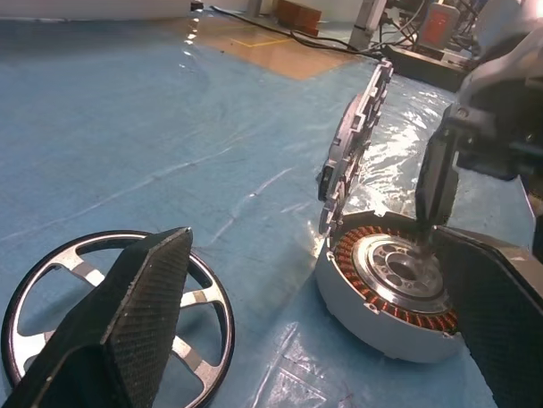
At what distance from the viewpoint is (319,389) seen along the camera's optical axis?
151 mm

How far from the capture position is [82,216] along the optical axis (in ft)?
0.693

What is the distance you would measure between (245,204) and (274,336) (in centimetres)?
11.1

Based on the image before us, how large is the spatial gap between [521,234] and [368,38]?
0.730 meters

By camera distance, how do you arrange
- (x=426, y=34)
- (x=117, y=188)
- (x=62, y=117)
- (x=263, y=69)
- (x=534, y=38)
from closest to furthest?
(x=534, y=38), (x=117, y=188), (x=62, y=117), (x=263, y=69), (x=426, y=34)

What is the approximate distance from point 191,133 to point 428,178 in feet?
0.711

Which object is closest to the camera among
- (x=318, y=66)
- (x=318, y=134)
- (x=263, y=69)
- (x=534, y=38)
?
(x=534, y=38)

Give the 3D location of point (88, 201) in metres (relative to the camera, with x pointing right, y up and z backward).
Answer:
(-0.117, 0.001, -0.223)

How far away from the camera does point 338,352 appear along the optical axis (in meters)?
0.169

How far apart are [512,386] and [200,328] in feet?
0.416

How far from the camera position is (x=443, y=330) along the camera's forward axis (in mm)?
166

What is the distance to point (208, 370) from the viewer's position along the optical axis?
0.439 feet

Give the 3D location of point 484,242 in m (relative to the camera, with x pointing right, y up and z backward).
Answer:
(0.048, -0.009, -0.078)

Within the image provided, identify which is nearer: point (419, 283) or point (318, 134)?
point (419, 283)

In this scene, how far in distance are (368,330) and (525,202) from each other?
327 mm

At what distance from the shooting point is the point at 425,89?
75.1cm

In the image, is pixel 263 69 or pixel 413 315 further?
pixel 263 69

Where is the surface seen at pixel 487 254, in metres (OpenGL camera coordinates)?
(0.047, -0.011, -0.075)

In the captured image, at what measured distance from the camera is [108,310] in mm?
63

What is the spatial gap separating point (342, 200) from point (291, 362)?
8.2 centimetres

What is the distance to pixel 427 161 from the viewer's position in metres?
0.215

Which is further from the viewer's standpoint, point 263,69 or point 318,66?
point 318,66

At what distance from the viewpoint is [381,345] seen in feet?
0.546
